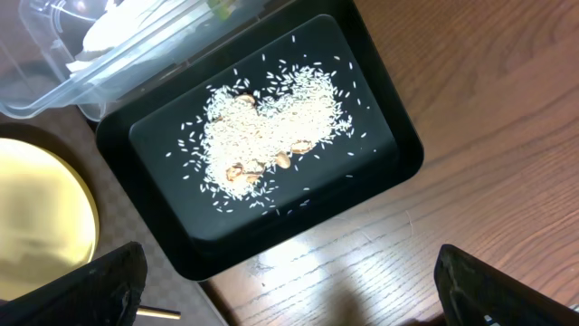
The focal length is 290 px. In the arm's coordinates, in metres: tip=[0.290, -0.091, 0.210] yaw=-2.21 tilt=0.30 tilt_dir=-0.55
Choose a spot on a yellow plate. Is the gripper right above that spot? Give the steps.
Yellow plate: at (49, 218)
Going straight down, the gripper lands at: (293, 167)
Gap right in the picture ≈ -0.279 m
Gap up in the picture ≈ -0.063 m
Picture right, in the arm's axes = (cos(yaw), sin(yaw)) = (cos(-2.21), sin(-2.21)) = (-0.597, -0.803)
Picture up, in the arm's axes = (-sin(yaw), cos(yaw)) = (0.803, -0.597)
Move = gap right × picture right + gap up × picture up = -0.279 × (-0.597, -0.803) + (-0.063) × (0.803, -0.597) = (0.116, 0.262) m
Target = tip + move = (0.290, -0.091) + (0.116, 0.262) = (0.406, 0.171) m
Distance to move = √(0.116² + 0.262²) = 0.287 m
Lined up (within 0.02 m)? 0.287 ≥ 0.02, so no
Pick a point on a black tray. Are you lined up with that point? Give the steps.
Black tray: at (208, 239)
Going straight down, the gripper lands at: (293, 167)
Gap right in the picture ≈ -0.096 m
Gap up in the picture ≈ -0.085 m
Picture right, in the arm's axes = (cos(yaw), sin(yaw)) = (cos(-2.21), sin(-2.21)) = (-0.597, -0.803)
Picture up, in the arm's axes = (-sin(yaw), cos(yaw)) = (0.803, -0.597)
Move = gap right × picture right + gap up × picture up = -0.096 × (-0.597, -0.803) + (-0.085) × (0.803, -0.597) = (-0.011, 0.128) m
Target = tip + move = (0.290, -0.091) + (-0.011, 0.128) = (0.279, 0.037) m
Distance to move = √((-0.011)² + 0.128²) = 0.128 m
Lined up (within 0.02 m)? 0.128 ≥ 0.02, so no
